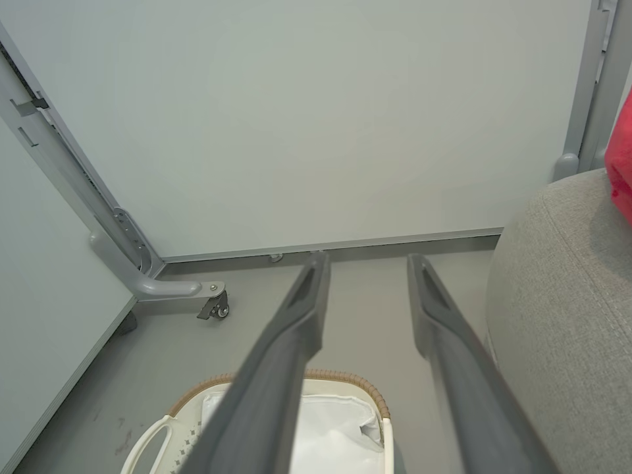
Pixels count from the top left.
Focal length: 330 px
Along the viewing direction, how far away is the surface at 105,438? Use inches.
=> About 24.1 inches.
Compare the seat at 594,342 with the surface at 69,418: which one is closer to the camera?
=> Pretty sure it's the seat at 594,342.
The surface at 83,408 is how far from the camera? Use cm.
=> Around 67.9 centimetres.
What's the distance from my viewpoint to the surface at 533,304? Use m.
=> About 0.276 metres from the camera.
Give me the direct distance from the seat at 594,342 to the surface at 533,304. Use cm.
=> That's roughly 7.2 centimetres.
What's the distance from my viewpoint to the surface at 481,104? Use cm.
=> Roughly 52.0 centimetres.
